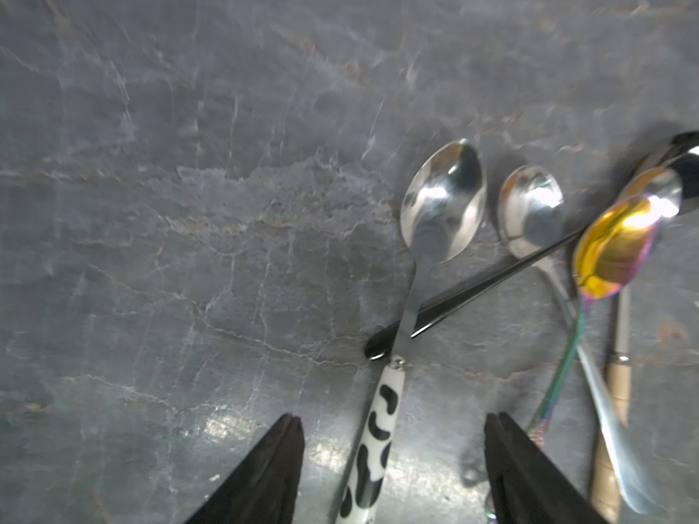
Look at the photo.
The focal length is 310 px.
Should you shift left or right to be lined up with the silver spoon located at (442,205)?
Right.
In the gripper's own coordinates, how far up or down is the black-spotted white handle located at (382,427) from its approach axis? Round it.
Down 4 centimetres.
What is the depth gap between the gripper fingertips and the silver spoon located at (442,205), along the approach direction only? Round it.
8 centimetres.
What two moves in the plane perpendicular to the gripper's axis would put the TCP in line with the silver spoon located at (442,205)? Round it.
Right 2 centimetres, up 4 centimetres.
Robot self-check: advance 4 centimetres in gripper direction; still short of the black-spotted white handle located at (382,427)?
No.
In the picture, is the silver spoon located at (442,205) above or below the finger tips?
Above.
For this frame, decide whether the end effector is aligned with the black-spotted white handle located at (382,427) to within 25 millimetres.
No.
